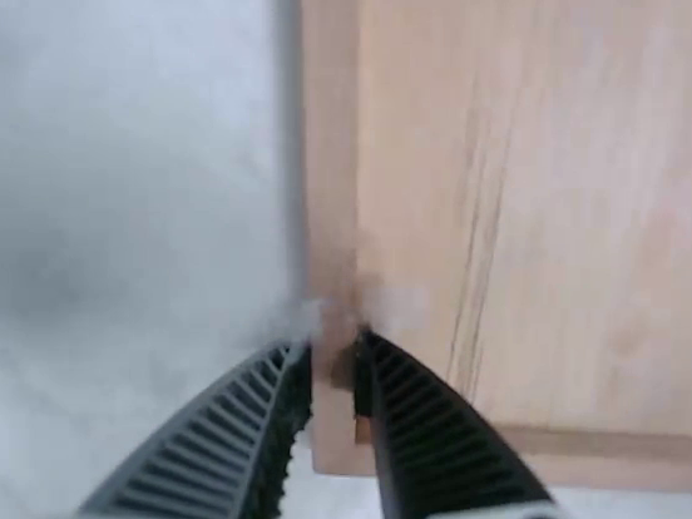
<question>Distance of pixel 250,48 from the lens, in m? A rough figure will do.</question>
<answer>0.09 metres</answer>
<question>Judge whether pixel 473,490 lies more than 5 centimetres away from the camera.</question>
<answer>Yes</answer>
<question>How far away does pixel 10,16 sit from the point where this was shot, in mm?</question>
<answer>87 millimetres</answer>
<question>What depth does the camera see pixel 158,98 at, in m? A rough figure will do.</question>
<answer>0.09 metres</answer>
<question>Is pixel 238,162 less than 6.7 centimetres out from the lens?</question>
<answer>No</answer>
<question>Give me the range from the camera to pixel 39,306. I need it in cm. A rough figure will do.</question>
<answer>11 centimetres</answer>
